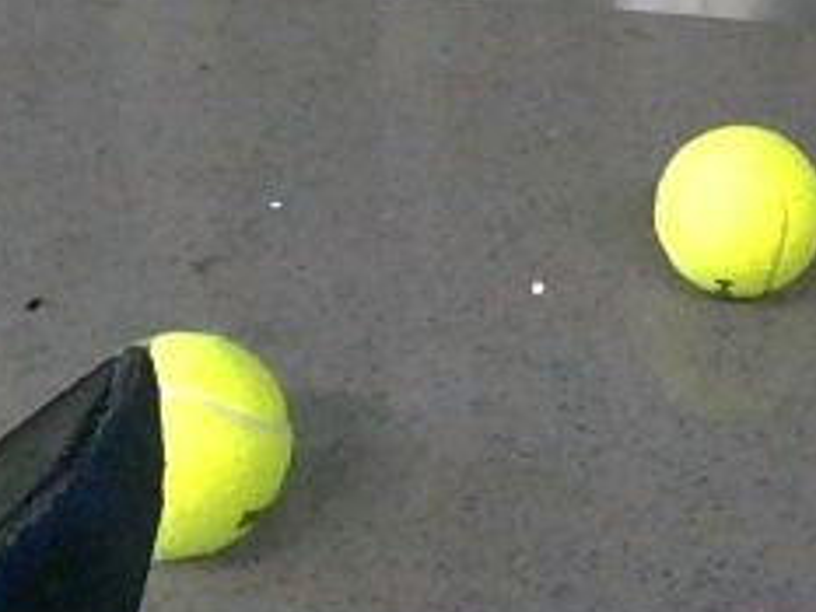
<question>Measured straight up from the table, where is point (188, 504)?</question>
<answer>It's 0.029 m up.</answer>
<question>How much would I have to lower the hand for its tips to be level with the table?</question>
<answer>The drop is 0.276 m.</answer>
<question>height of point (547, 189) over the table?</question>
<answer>It's 0.000 m up.</answer>
